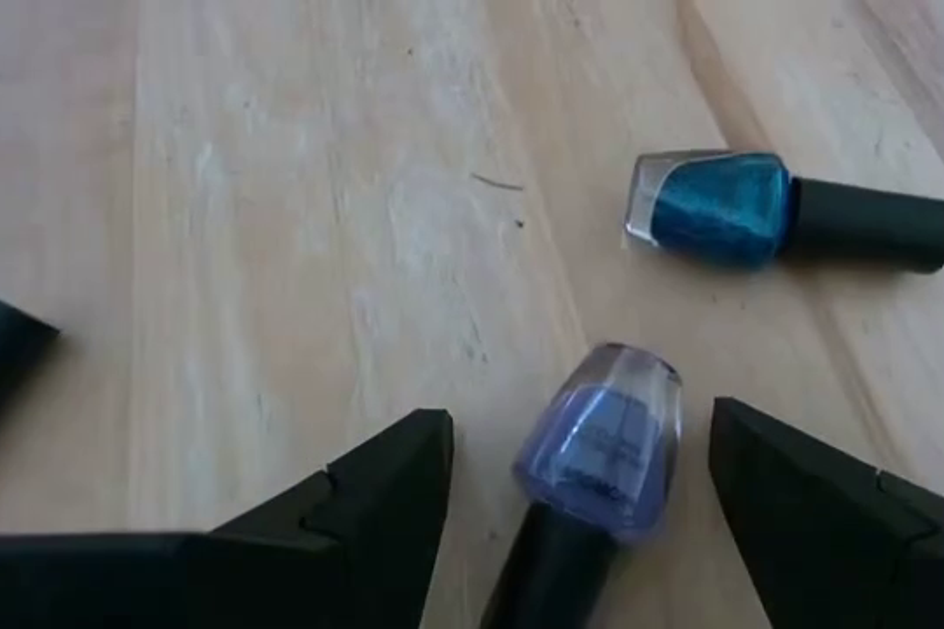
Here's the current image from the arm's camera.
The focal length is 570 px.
- What lateral offset separates the teal-blue bottle at (785, 210) from the gripper's fingertips?
A) 39 millimeters left
B) 39 millimeters right
- B) 39 millimeters right
- How much farther forward along the tool axis is the teal-blue bottle at (785, 210) than the fingertips (mm)?
- 13 millimeters
- Please tell me how far I should go up or down in the gripper's frame to center on the teal-blue bottle at (785, 210).
A) 38 millimeters up
B) 38 millimeters down
- A) 38 millimeters up
